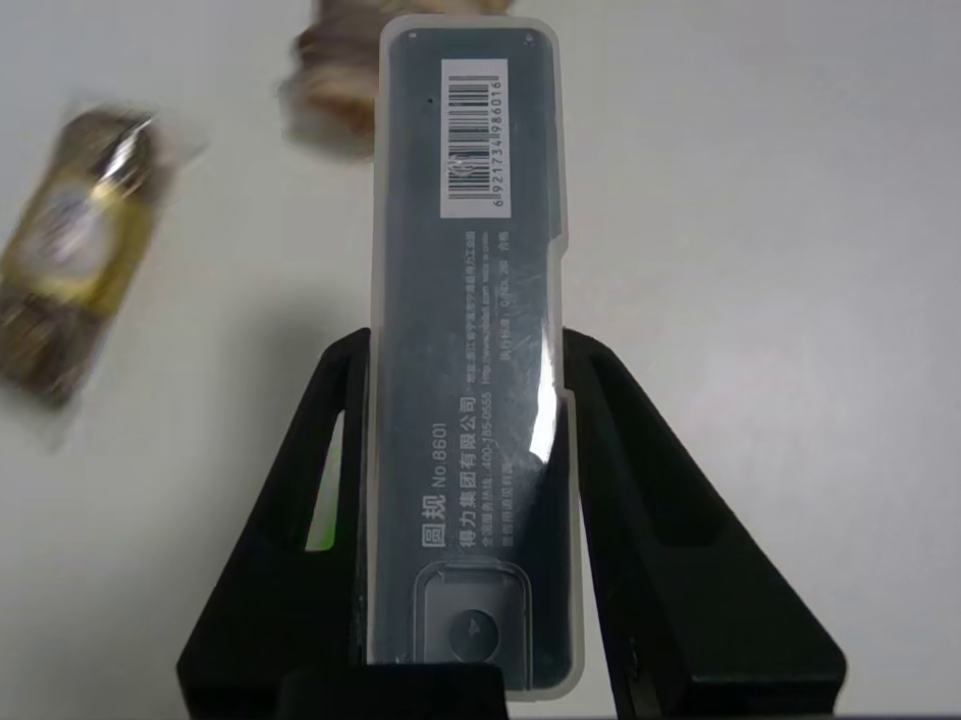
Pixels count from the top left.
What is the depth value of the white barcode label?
10.4 cm.
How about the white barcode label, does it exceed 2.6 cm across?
No.
